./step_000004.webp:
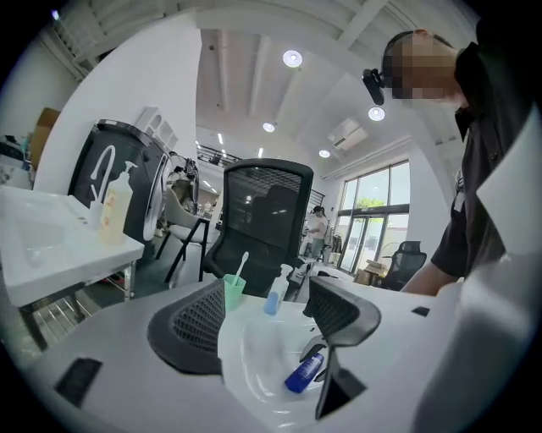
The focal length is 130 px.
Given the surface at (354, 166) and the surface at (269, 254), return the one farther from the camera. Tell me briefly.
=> That would be the surface at (354, 166).
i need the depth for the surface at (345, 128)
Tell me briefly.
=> 365 centimetres, roughly.
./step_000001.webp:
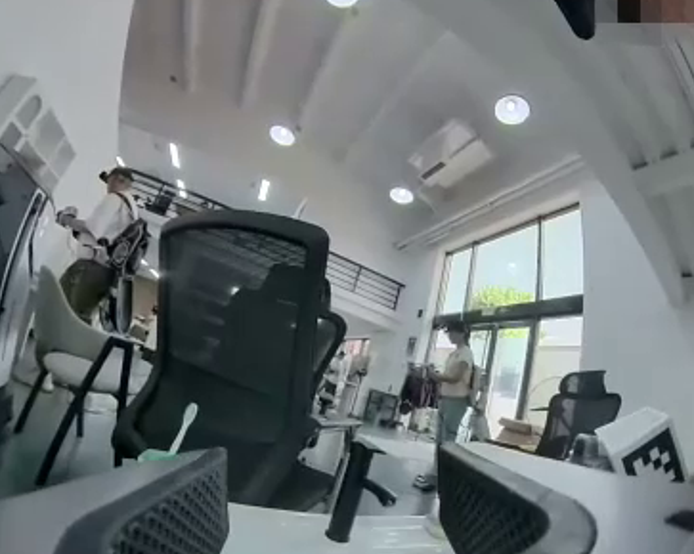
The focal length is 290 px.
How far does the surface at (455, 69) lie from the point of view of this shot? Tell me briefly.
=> It's 389 centimetres away.
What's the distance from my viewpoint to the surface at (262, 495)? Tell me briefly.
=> Around 41 centimetres.
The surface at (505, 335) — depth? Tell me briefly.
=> The camera is 455 centimetres from the surface at (505, 335).
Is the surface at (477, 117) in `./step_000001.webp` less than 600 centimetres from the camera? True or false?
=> True
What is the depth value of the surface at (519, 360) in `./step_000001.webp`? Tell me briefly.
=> I'd say 409 centimetres.
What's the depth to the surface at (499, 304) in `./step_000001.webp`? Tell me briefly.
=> Somewhere near 487 centimetres.
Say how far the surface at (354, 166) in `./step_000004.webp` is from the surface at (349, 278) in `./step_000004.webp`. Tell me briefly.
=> That's roughly 452 centimetres.
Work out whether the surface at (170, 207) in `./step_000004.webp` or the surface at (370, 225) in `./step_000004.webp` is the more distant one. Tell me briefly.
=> The surface at (370, 225) in `./step_000004.webp` is deeper.
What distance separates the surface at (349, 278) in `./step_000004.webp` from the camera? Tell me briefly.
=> The surface at (349, 278) in `./step_000004.webp` sits about 353 centimetres away.
